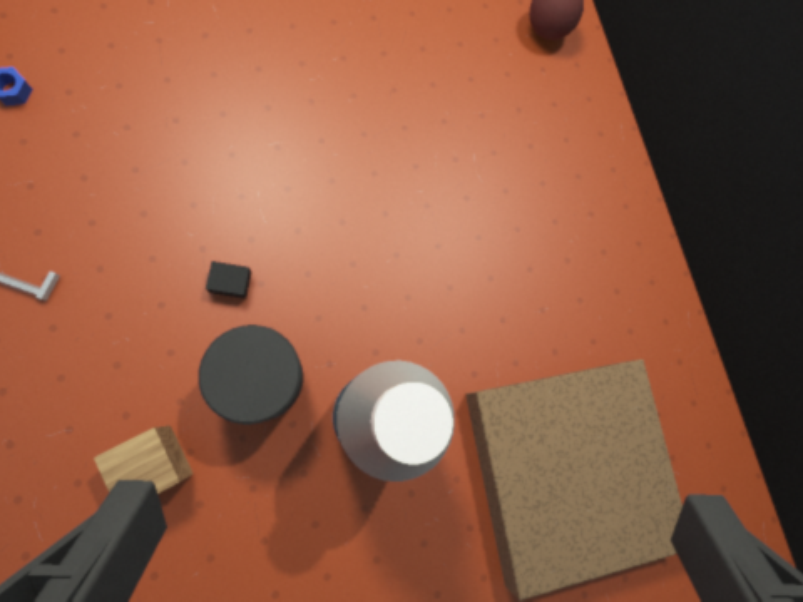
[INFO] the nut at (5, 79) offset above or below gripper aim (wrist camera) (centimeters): 6.2 up
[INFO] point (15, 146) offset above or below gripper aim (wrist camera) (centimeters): 2.5 up
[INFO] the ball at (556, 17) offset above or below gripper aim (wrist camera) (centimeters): 9.9 up
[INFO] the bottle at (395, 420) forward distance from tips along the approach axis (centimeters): 8.0
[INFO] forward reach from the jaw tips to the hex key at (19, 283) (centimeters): 19.5
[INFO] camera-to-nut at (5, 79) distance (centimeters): 32.1
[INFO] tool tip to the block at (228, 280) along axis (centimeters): 21.1
